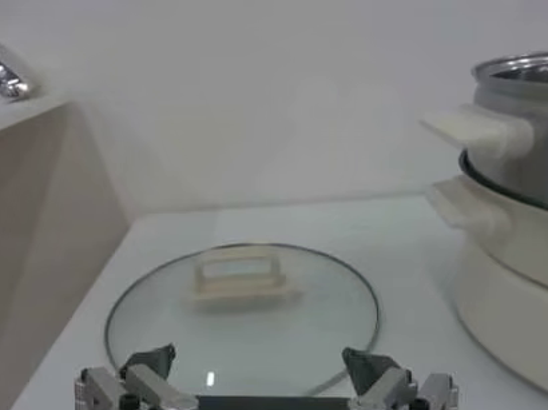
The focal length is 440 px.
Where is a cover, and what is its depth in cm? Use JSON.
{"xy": [243, 314], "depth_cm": 45.4}
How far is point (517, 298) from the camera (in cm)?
32.0
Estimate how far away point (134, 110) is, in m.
0.663
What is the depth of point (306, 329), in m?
0.426
